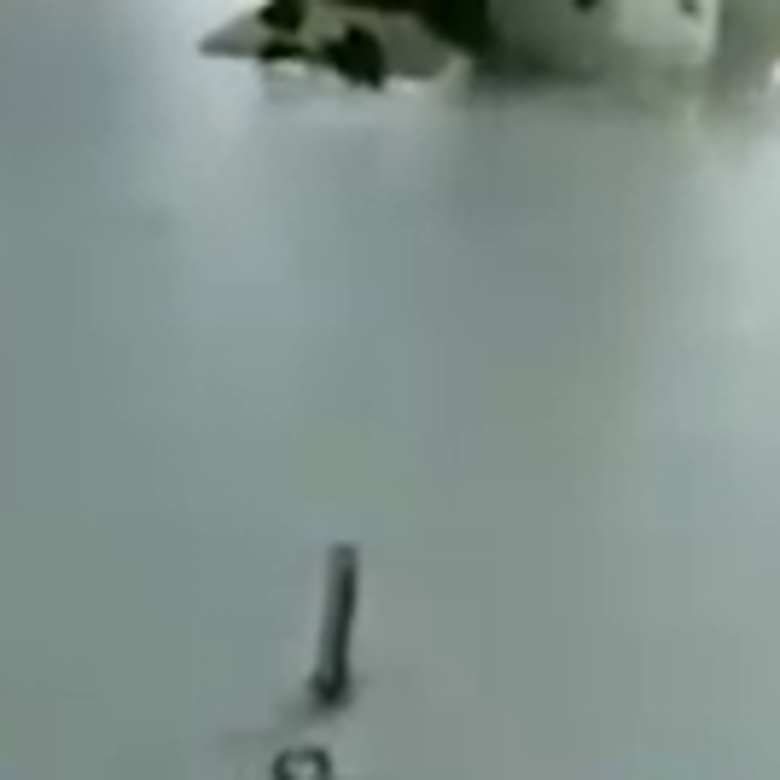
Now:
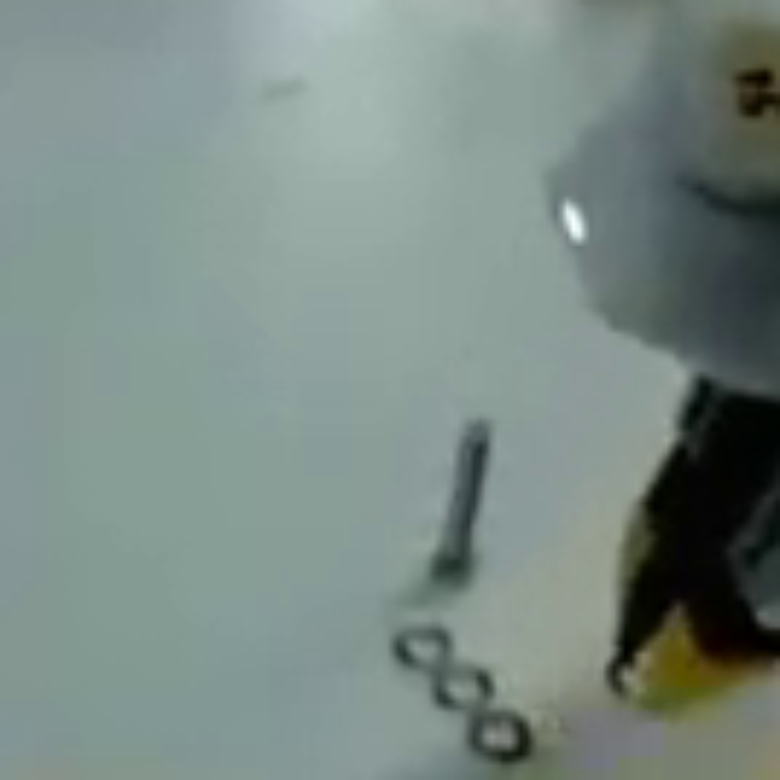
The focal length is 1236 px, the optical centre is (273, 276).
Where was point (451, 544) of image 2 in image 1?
[326, 666]
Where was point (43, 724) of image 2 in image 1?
out of view
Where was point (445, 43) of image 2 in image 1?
[325, 158]
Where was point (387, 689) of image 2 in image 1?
out of view
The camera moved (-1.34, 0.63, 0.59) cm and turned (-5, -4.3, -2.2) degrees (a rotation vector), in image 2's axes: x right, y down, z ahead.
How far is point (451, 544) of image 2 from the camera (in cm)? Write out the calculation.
In image 1: (326, 666)
Lens distortion: too large to triangulate
Depth ≈ 38.8 cm
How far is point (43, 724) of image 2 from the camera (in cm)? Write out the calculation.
In image 1: out of view, so can't triangulate
Depth ≈ 33.4 cm
